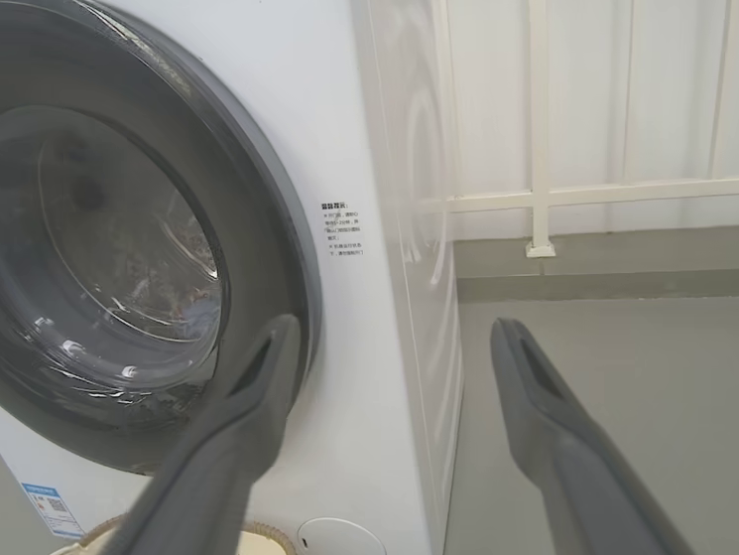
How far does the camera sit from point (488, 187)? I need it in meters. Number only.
1.336
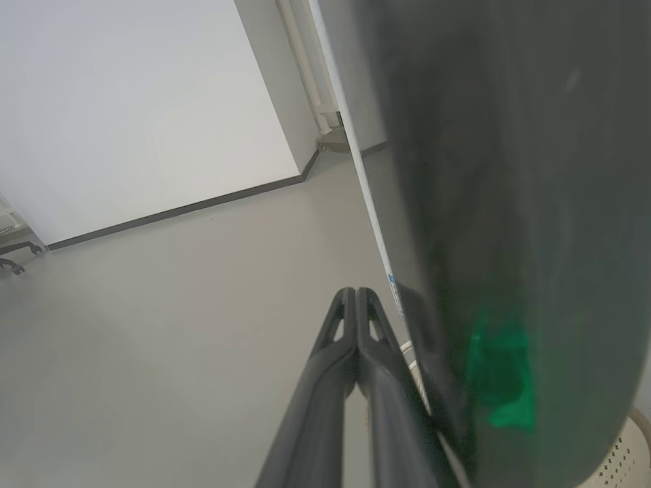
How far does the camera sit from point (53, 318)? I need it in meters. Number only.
1.362
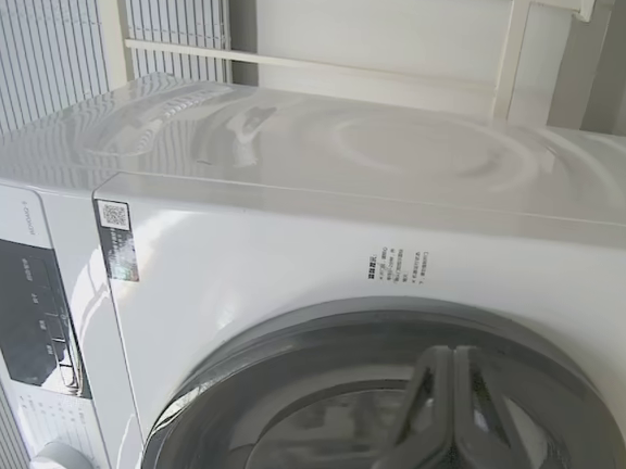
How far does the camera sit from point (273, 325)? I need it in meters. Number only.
0.446
